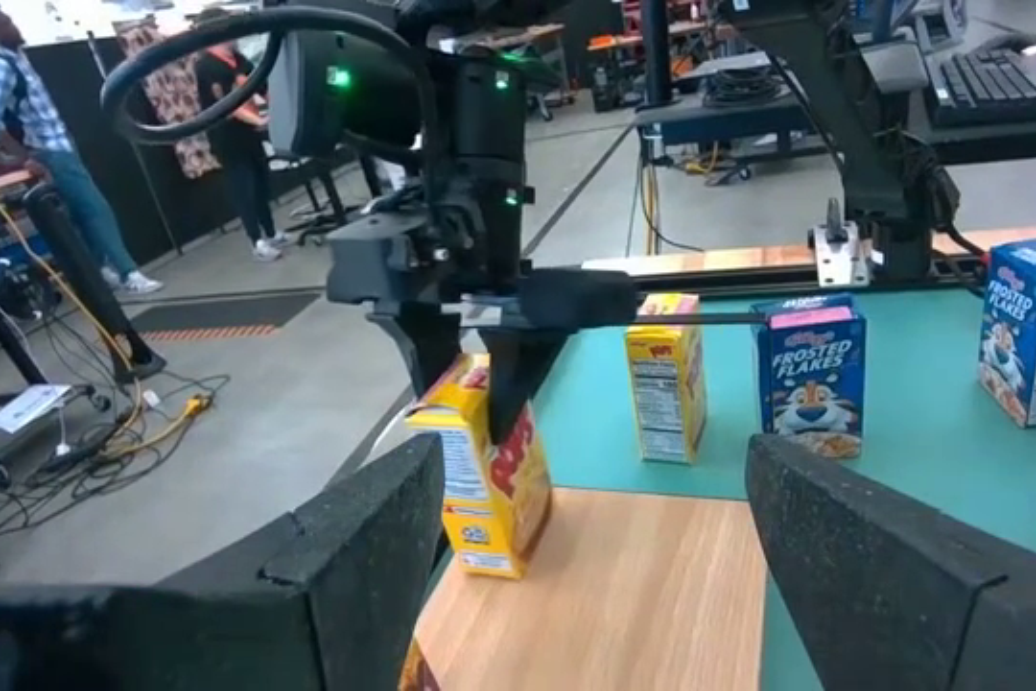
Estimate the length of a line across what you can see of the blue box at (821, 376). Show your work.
Actual size: about 7.2 cm
Edges: (758, 379), (863, 375)
Size in pixels = sqrt((863 - 758)^2 + (379 - 375)^2) = 105 px
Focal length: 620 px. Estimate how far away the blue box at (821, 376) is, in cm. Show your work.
Depth = focal length * actual size / size in pixels = 620 * 7.2 / 105 = 42.5 cm
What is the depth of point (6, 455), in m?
2.552
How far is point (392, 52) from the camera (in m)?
0.286
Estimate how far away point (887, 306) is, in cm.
64.3
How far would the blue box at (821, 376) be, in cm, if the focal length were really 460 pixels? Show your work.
Depth = focal length * actual size / size in pixels = 460 * 7.2 / 105 = 31.5 cm
